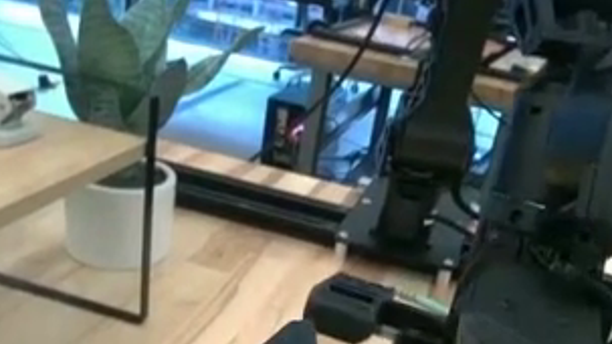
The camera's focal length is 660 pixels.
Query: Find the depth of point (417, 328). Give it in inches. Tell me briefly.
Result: It's 11.6 inches away.
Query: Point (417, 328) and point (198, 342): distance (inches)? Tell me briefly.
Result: That's roughly 9.8 inches.
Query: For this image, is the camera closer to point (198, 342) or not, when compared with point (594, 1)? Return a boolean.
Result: False
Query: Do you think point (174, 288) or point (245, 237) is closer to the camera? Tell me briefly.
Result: Point (174, 288).
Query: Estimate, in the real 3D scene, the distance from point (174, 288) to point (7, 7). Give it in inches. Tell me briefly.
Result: It's about 176.6 inches.
